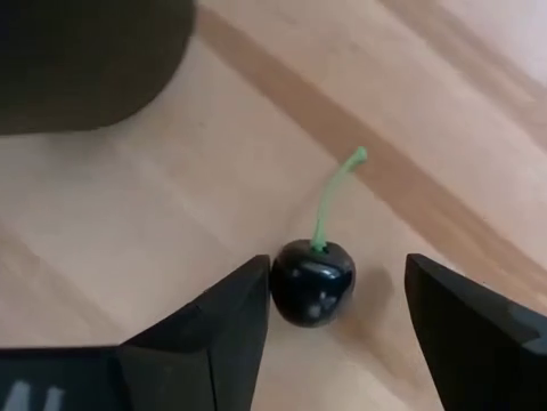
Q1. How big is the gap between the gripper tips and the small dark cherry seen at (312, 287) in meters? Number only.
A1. 0.015

